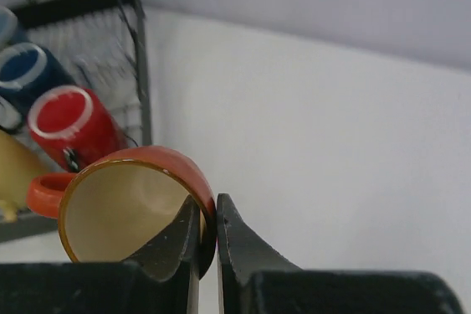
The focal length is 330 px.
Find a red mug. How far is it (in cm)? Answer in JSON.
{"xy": [70, 124], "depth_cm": 36.0}
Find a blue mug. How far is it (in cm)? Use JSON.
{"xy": [26, 71], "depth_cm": 41.5}
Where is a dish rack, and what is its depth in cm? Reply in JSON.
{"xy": [96, 40], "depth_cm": 58.8}
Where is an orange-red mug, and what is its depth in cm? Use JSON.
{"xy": [111, 206], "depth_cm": 15.7}
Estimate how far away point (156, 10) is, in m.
0.611
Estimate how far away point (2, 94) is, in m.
0.404
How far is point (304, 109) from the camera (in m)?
0.458
